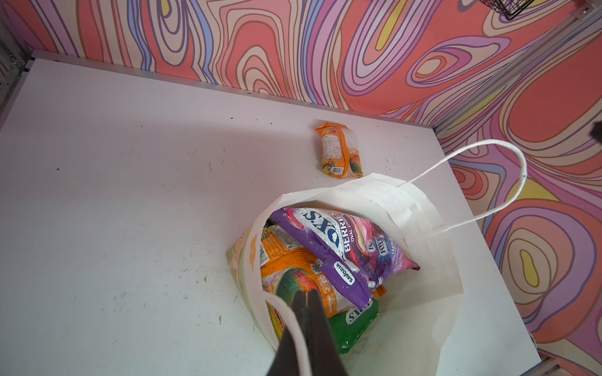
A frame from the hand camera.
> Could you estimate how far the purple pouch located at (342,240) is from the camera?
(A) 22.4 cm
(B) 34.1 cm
(A)
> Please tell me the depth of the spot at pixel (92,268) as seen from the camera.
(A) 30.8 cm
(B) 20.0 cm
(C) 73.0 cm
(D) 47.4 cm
(A)
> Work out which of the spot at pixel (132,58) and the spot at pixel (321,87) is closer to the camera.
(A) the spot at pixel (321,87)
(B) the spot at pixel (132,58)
(B)
